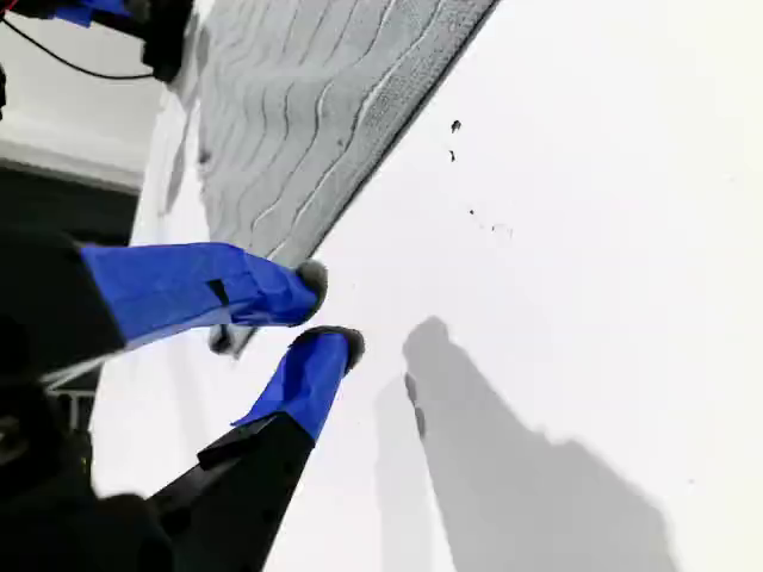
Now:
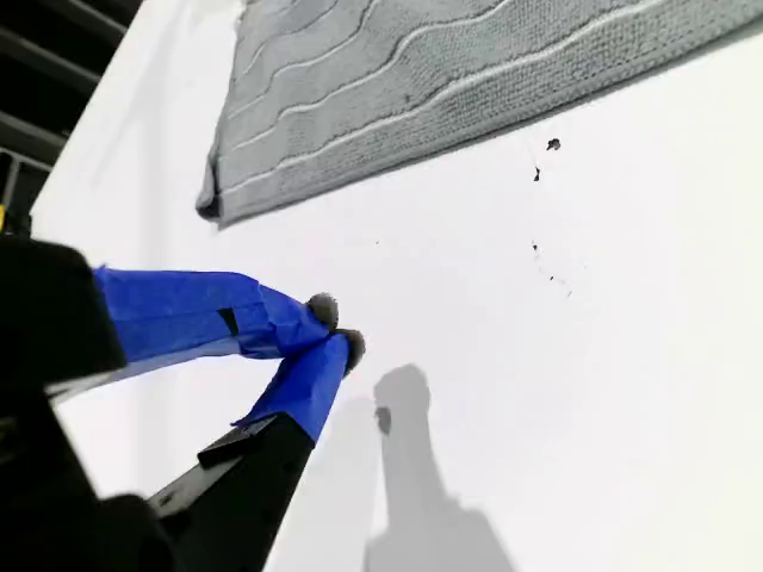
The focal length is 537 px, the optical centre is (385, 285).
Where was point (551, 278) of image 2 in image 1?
[492, 228]
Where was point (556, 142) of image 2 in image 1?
[456, 123]
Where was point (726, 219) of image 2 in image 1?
[603, 98]
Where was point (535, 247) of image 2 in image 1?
[472, 211]
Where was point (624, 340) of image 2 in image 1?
[567, 241]
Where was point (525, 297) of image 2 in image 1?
[479, 255]
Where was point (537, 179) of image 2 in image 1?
[453, 159]
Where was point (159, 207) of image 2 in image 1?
[182, 365]
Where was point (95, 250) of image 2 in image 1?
[142, 433]
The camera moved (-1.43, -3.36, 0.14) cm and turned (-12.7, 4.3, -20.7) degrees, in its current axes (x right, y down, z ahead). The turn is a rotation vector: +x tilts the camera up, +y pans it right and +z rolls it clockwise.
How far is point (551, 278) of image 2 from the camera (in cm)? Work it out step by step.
Match in image 1: (492, 228)
Lens distortion: small
Corrected for the turn = (492, 228) rotated by (12.7, -4.3, 20.7) degrees = (490, 143)
Disparity in y = 143 − 278 = -135 px
Pixels from centre = 143 − 285 = -142 px
Depth = (focal length × move down − pixels from centre × move ahead) / disparity = (537 × (-3.36) − (-142) × 0.14) / (-135) = (-1804.32 − (-19.88)) / (-135) = -1784.44 / (-135) = 13.2 cm
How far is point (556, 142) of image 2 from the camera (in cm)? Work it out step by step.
Match in image 1: (456, 123)
Lens distortion: small
Corrected for the turn = (456, 123) rotated by (12.7, -4.3, 20.7) degrees = (500, 20)
Disparity in y = 20 − 142 = -122 px
Pixels from centre = 20 − 285 = -265 px
Depth = (focal length × move down − pixels from centre × move ahead) / disparity = (537 × (-3.36) − (-265) × 0.14) / (-122) = (-1804.32 − (-37.1)) / (-122) = -1767.22 / (-122) = 14.5 cm
